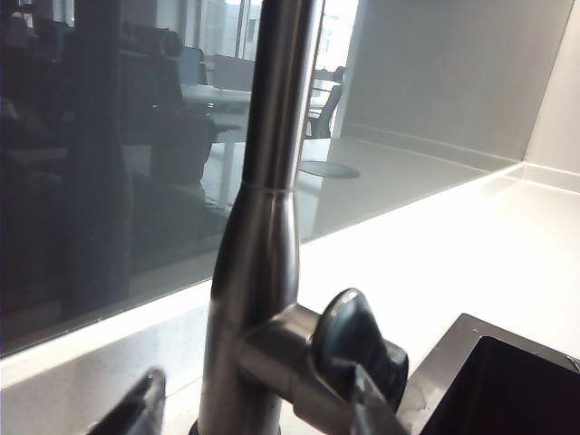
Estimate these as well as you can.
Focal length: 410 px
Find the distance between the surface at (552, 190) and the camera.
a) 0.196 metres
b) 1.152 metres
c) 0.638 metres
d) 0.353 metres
b
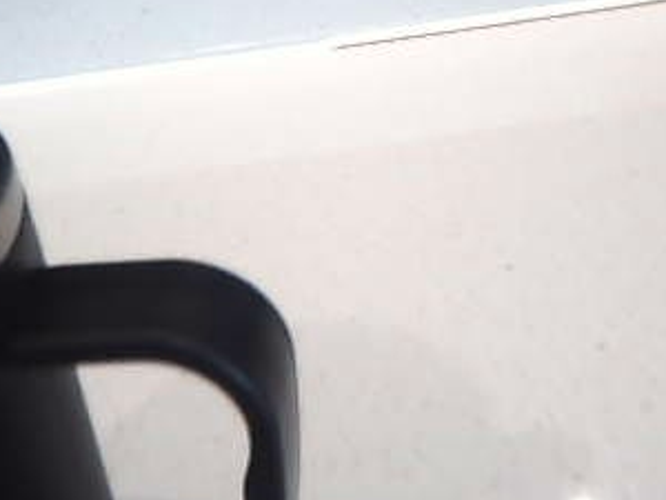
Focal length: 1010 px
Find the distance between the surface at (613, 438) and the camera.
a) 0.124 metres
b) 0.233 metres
b
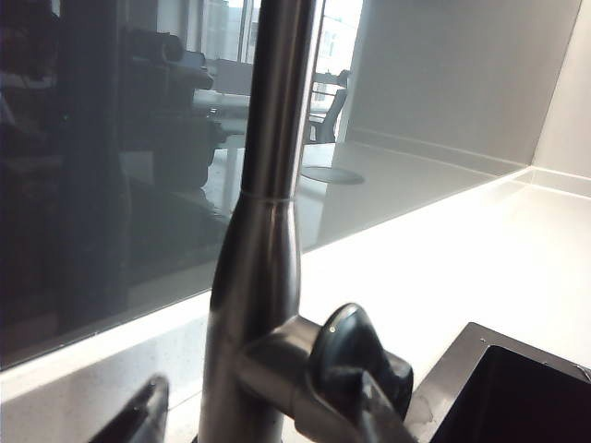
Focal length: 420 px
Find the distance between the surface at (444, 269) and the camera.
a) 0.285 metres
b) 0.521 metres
b
